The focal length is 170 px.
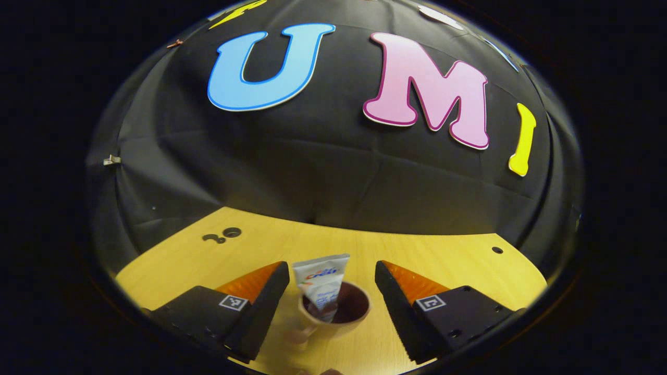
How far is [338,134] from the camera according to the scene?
321 millimetres

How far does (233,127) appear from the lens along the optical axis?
32.7 centimetres

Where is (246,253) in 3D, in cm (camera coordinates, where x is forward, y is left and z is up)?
(29.3, 18.0, -14.9)

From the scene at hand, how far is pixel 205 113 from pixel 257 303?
0.494 metres

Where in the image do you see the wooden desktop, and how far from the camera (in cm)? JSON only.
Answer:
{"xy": [459, 260], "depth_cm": 29.5}

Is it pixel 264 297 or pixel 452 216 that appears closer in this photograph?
pixel 264 297

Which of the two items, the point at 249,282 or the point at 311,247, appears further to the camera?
the point at 311,247

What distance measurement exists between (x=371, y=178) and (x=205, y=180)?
48.2 centimetres

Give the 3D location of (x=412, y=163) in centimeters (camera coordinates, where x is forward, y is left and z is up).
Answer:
(33.1, -17.4, 6.8)

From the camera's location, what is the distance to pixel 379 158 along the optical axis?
33.5 centimetres

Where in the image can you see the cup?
(336,307)

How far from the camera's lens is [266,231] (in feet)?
1.270

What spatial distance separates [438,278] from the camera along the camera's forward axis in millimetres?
250

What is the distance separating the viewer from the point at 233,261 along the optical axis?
0.852ft

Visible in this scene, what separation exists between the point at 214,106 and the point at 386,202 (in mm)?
523

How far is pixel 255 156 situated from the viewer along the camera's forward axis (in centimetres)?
36.1

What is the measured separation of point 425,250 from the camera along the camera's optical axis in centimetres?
35.4

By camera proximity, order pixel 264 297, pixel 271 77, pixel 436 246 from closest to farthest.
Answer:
pixel 264 297 < pixel 271 77 < pixel 436 246

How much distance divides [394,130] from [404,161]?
0.255 ft
